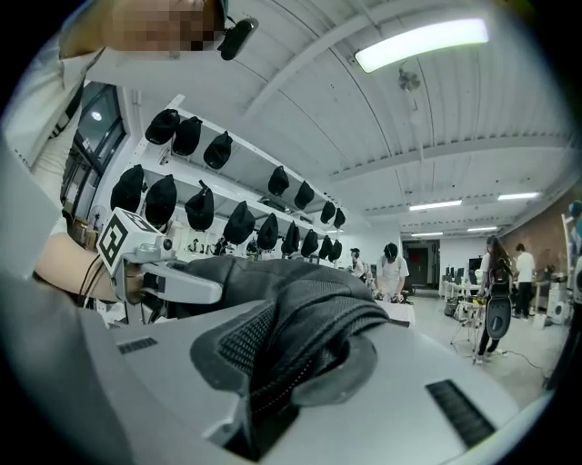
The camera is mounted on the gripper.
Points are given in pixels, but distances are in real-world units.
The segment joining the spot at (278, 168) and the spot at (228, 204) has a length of 47 centimetres.
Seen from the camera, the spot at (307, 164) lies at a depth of 242 centimetres.
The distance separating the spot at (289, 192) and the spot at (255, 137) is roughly 132 centimetres.
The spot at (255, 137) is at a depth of 190 centimetres.
